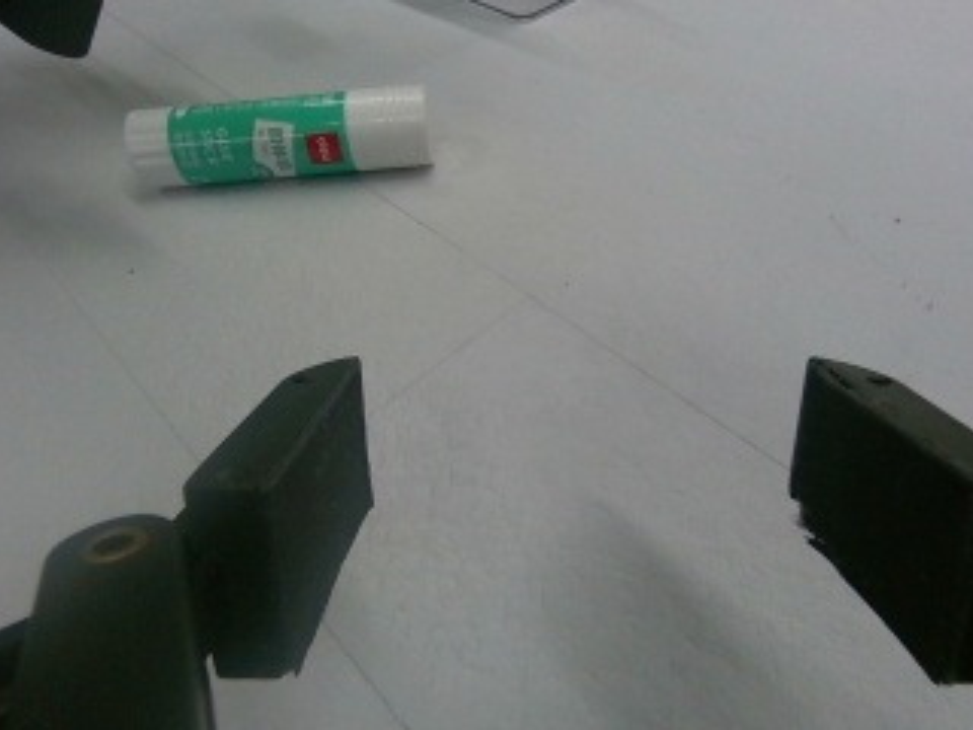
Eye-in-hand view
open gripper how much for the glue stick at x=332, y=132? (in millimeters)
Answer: approx. 25 mm
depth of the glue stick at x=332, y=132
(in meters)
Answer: approx. 0.206 m
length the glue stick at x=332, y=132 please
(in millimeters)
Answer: approx. 94 mm
